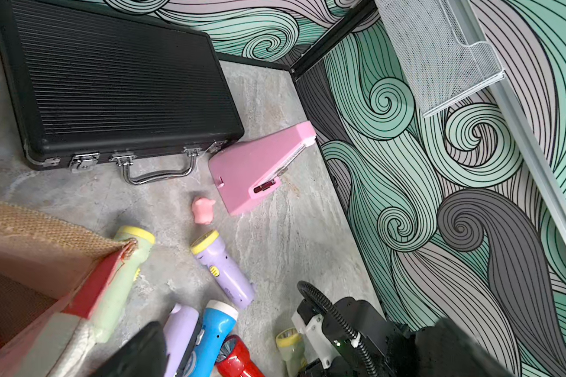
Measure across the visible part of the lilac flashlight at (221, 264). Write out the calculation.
True span ~ 12.5 cm
Edge pixels: (201, 237), (250, 303)
Apparent span = sqrt((250 - 201)**2 + (303 - 237)**2) = 82 px
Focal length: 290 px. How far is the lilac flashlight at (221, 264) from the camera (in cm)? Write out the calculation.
Depth = focal length * true span / apparent span = 290 * 12.5 / 82 = 44.2 cm
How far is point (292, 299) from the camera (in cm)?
55.1
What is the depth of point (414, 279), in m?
0.748
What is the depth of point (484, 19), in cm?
58.0
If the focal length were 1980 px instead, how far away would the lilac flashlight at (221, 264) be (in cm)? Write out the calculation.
Depth = focal length * true span / apparent span = 1980 * 12.5 / 82 = 301.8 cm
